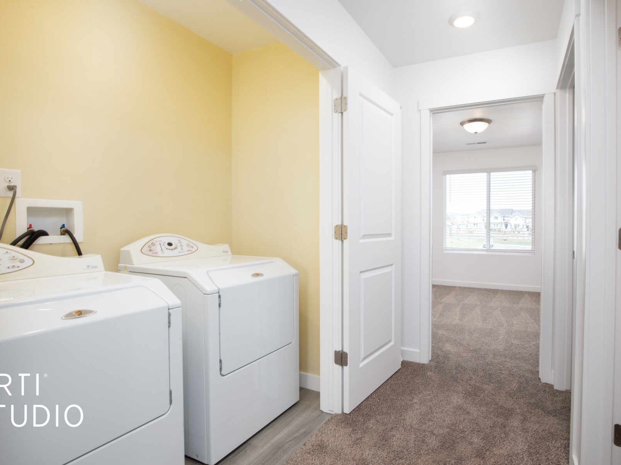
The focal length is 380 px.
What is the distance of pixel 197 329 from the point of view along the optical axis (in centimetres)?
165

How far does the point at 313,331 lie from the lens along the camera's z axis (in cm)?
247

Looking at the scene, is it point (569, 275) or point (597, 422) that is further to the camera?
point (569, 275)

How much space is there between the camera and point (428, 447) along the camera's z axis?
5.89 ft

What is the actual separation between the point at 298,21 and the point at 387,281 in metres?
1.63

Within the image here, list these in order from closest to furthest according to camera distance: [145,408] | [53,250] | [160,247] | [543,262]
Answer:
[145,408] < [53,250] < [160,247] < [543,262]

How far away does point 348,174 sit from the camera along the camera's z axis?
2.07 meters

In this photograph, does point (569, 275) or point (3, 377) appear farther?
point (569, 275)

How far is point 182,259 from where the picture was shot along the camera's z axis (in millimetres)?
2176

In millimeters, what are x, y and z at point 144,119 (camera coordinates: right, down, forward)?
(-947, -644, 2126)

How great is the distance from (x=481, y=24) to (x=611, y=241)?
1.61 metres

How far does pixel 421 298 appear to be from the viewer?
2898 mm

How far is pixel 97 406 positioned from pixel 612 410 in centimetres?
173

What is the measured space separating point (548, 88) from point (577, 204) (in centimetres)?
135

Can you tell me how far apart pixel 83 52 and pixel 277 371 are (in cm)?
189

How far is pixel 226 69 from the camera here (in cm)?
272

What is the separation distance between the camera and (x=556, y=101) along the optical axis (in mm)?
2471

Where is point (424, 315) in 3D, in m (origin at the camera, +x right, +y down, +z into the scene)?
(0.87, 0.63, 2.90)

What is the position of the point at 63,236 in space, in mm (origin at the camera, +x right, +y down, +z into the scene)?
(-1162, 19, 1734)

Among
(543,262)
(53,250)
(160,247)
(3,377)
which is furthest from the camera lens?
(543,262)

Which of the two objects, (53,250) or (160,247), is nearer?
(53,250)

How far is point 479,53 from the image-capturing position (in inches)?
106

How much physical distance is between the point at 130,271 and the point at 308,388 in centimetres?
134
